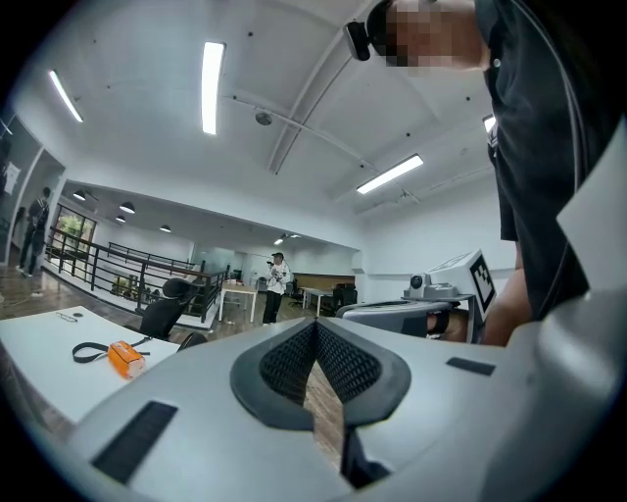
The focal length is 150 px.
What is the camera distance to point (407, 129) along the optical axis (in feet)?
5.442

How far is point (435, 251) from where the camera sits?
2386 mm

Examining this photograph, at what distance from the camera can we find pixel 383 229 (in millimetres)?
3581

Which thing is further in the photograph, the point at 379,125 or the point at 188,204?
the point at 188,204

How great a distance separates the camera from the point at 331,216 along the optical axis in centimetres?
371.9

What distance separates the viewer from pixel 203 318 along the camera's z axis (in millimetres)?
2114

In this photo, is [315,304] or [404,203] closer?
[404,203]

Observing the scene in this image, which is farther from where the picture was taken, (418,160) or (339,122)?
(339,122)

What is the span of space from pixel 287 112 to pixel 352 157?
1366 millimetres

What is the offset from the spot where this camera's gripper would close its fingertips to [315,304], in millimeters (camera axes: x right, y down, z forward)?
(106, 2415, 5772)

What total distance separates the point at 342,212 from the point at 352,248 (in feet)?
3.372

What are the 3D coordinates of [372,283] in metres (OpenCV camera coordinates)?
(1.568, 1.010, 3.640)

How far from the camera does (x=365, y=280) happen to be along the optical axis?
3793 mm

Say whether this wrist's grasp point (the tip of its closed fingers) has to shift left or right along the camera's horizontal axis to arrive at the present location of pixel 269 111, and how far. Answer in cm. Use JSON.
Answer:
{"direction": "left", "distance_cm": 51.7}

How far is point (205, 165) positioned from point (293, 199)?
207.2 centimetres

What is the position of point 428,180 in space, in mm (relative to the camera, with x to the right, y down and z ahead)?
(2279, -1279, 2321)

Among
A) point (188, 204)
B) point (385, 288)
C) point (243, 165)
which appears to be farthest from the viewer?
point (385, 288)

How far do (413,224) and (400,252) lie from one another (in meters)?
0.712

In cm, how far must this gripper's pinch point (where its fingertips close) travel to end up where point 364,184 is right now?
263.8

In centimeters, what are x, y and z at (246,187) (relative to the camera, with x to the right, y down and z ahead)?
(-139.6, -120.9, 279.8)

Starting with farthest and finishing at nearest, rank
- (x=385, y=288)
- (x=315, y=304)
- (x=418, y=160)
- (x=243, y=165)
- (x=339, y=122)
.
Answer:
(x=315, y=304), (x=385, y=288), (x=243, y=165), (x=339, y=122), (x=418, y=160)

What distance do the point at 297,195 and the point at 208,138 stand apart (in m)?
2.325

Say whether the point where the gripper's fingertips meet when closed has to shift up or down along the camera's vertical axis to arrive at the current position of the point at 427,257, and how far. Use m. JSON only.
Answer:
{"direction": "down", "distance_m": 0.185}

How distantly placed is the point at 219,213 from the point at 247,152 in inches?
55.88

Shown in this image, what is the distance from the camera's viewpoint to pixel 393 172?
1.887 m

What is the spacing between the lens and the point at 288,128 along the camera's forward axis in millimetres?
2038

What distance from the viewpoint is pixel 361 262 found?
388.1 cm
